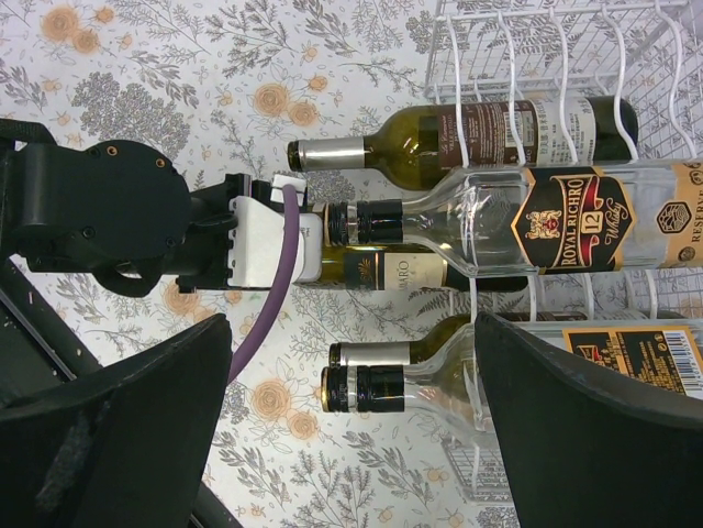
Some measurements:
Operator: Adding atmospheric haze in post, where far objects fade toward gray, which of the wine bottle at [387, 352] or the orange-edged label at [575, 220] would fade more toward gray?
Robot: The wine bottle.
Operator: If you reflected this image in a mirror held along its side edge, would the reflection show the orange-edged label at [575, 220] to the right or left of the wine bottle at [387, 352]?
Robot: Left.
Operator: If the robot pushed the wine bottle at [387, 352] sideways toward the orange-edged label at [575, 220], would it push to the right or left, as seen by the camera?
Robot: Right.
